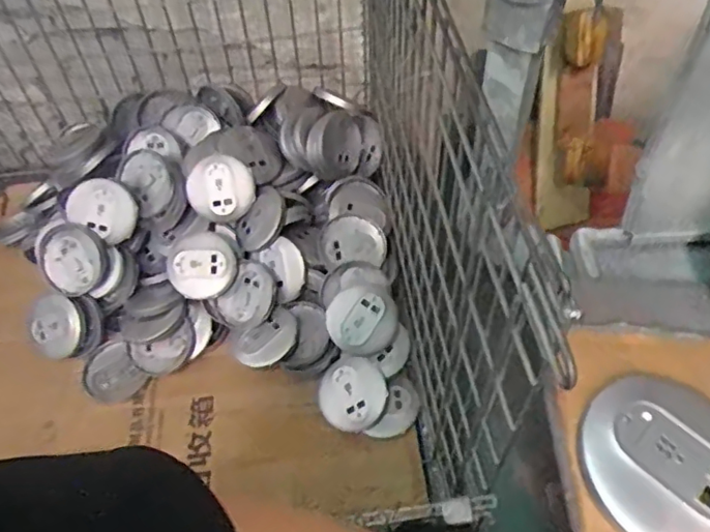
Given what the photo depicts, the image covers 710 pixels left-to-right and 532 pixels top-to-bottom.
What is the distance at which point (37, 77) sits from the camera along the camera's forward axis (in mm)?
1095

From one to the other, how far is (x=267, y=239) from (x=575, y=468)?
750 mm

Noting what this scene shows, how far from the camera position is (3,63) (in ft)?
3.480

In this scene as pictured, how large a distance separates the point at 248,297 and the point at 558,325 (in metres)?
0.794

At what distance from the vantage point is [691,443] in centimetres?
43.9

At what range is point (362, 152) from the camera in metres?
1.219

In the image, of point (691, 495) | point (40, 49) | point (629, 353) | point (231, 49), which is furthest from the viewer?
point (231, 49)

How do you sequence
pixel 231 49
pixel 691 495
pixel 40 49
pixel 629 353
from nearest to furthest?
pixel 691 495 → pixel 629 353 → pixel 40 49 → pixel 231 49

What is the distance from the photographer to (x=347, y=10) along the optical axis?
118.2 centimetres

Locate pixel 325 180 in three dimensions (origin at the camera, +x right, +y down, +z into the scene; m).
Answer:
(-0.059, -0.170, 1.201)

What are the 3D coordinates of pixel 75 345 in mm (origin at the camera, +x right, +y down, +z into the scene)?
(-505, 143, 1085)

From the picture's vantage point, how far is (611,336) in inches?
20.04

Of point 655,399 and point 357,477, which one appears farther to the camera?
point 357,477

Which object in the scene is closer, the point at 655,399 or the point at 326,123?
the point at 655,399

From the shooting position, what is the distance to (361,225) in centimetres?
112.0

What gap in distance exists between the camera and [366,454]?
3.448ft

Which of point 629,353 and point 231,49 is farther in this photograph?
point 231,49

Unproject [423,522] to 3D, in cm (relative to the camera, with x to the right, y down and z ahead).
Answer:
(7.8, 28.9, 67.9)

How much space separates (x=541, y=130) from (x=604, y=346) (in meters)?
0.897

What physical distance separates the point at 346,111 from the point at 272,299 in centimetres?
39.9

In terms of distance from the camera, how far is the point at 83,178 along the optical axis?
1058 mm

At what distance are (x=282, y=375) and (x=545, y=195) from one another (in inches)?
28.89

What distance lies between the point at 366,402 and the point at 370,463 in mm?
106
